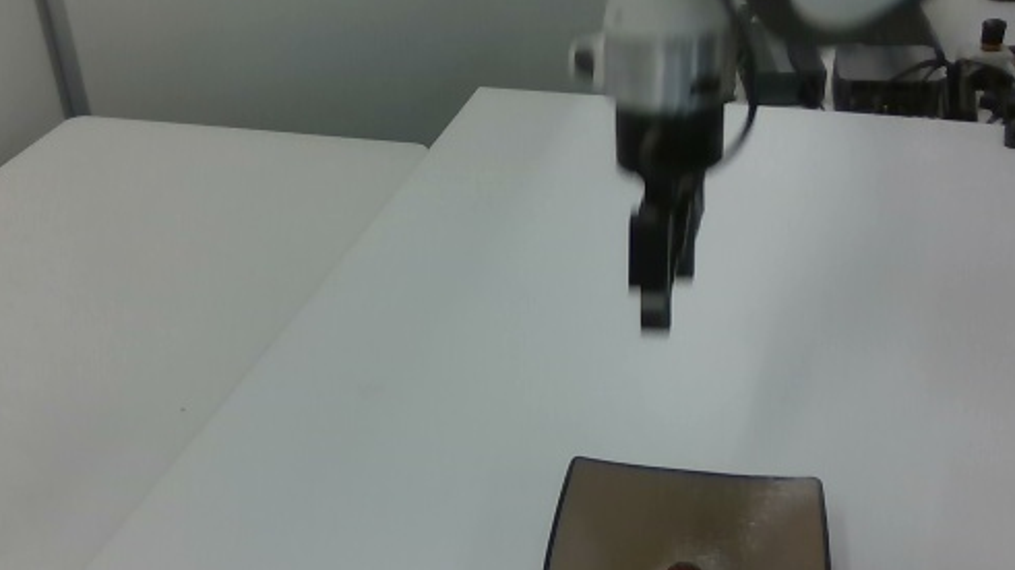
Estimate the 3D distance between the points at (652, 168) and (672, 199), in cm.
2.7
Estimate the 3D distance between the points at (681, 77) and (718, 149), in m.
0.073
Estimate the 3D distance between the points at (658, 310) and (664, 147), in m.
0.117
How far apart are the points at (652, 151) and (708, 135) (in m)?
0.039
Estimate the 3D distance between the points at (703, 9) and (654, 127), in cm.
8.5
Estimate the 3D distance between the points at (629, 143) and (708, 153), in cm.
5.4
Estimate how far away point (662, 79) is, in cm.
83.3
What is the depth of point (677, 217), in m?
0.901
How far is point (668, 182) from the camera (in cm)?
87.7
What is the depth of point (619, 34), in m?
0.835
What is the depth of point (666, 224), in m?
0.863
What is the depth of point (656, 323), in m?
0.918
